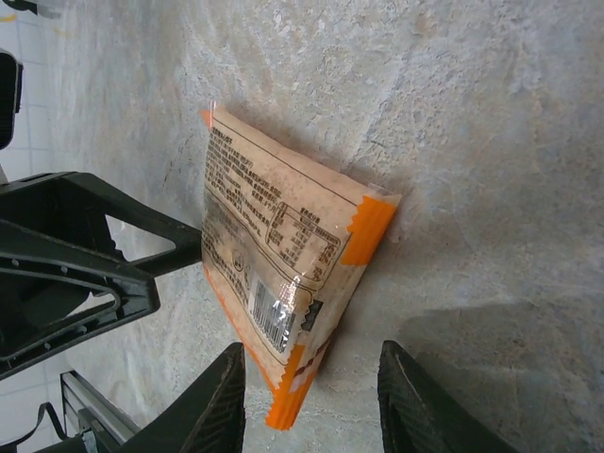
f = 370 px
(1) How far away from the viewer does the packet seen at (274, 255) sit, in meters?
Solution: 0.109m.
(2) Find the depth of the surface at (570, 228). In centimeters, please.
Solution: 6.8cm.
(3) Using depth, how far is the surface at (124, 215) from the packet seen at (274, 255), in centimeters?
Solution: 10.6cm.
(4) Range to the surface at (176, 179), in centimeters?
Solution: 20.6cm.
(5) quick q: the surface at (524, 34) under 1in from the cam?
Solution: No.
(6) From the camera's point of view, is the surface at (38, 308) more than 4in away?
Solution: Yes.
